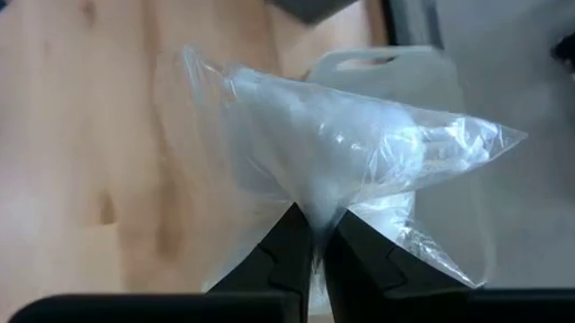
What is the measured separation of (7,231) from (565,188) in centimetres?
240.9

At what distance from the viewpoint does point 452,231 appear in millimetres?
311

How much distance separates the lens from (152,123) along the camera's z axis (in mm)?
269

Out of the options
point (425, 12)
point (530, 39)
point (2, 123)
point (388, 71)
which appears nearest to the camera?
point (2, 123)

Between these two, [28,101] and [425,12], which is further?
[425,12]

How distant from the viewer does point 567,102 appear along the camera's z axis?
80.89 inches

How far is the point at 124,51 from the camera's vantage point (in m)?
0.266

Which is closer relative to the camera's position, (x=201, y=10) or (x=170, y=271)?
(x=170, y=271)

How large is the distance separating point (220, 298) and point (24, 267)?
0.251m

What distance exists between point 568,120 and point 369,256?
254.6 cm

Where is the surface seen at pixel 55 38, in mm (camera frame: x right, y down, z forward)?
(-161, -86, 247)

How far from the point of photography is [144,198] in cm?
26.0

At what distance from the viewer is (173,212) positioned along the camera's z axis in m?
0.268

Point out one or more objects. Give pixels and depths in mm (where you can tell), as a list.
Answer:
- white tray [421,73]: 317 mm
- clear packet [345,152]

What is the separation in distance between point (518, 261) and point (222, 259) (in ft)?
6.105

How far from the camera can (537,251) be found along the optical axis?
176.8 centimetres

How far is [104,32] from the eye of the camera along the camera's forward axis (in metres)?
0.261

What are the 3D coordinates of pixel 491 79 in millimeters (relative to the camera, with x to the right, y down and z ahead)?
(1025, -414, 1793)
